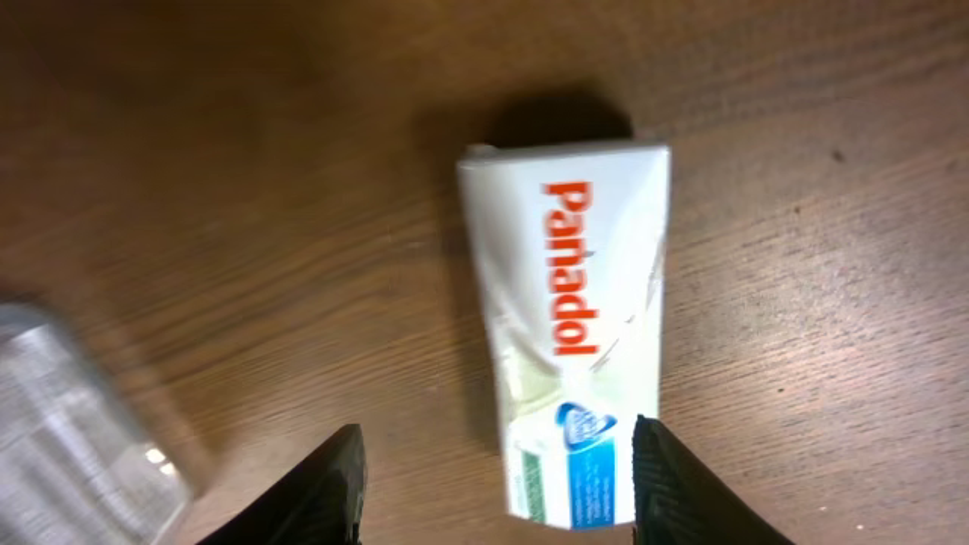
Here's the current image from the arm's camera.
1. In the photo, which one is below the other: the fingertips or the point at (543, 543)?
The point at (543, 543).
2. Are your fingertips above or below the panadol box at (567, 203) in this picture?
Below.
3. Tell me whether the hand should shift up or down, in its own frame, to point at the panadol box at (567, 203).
Up.
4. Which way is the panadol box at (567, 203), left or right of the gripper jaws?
Right.
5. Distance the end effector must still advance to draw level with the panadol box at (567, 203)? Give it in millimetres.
~49 mm.
